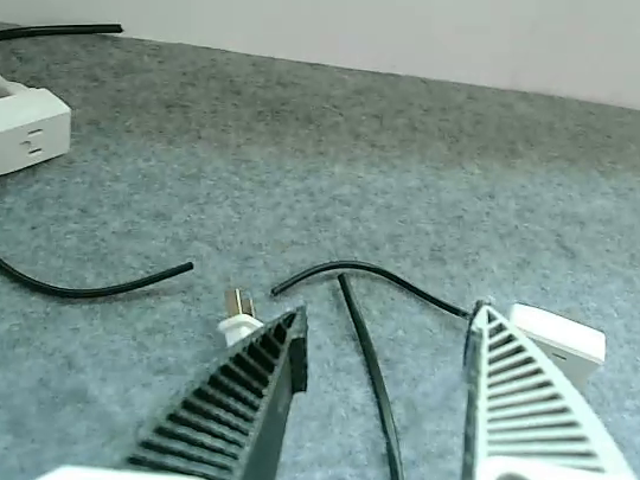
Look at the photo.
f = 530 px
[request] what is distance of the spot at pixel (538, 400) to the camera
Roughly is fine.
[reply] Roughly 9 centimetres.
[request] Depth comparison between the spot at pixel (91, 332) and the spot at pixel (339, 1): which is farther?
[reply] The spot at pixel (339, 1) is further.
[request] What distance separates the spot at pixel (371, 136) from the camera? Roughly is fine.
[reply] The depth is 38 centimetres.
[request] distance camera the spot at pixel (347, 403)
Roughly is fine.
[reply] Somewhere near 24 centimetres.
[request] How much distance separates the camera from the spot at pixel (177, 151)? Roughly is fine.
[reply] That's 31 centimetres.
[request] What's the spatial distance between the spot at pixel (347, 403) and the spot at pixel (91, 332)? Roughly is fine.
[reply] Around 11 centimetres.
